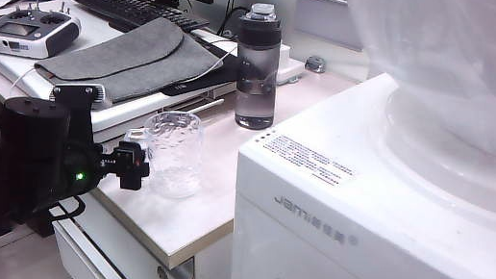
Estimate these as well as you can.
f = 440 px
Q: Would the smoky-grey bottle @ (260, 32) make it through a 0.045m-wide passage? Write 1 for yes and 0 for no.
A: 0
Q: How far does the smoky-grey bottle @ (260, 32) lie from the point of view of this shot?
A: About 68.3cm
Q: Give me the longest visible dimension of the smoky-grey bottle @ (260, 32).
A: About 20.6cm
